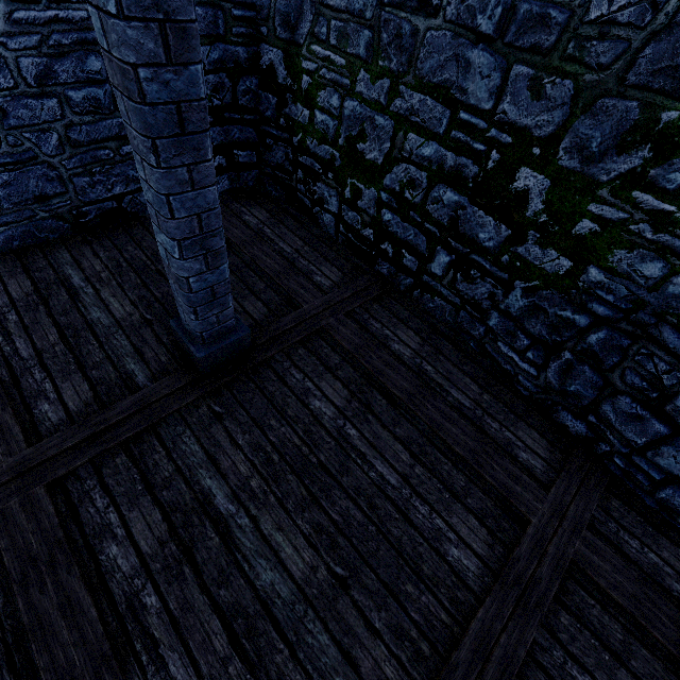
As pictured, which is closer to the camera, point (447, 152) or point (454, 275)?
point (447, 152)

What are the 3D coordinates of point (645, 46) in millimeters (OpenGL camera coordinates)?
(1857, 1786, -2066)

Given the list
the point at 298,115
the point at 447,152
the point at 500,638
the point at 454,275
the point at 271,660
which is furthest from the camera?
the point at 298,115

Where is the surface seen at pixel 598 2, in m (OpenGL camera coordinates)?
(1.62, 2.11, -2.12)

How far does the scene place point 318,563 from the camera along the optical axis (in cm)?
243

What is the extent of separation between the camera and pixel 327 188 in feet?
15.2

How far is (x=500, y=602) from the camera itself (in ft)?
7.91

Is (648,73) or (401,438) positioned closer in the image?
(648,73)

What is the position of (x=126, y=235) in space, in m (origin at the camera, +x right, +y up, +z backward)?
(-2.75, 1.35, -4.38)

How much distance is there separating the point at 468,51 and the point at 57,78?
3.83m

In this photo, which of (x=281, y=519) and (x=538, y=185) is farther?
(x=538, y=185)

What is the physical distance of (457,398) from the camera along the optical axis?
11.6ft

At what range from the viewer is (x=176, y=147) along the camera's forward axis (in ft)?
6.06

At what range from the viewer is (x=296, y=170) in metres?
4.94

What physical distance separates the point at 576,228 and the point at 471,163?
1077 millimetres

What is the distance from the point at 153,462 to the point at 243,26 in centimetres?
484

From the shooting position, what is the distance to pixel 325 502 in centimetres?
270

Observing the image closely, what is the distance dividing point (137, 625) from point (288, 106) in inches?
213

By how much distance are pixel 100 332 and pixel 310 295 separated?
7.24ft

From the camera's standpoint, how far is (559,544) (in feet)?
8.93

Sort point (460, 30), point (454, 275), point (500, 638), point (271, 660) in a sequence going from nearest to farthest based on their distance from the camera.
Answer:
point (271, 660), point (500, 638), point (460, 30), point (454, 275)

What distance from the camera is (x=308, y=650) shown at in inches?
83.9

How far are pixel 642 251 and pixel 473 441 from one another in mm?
2006
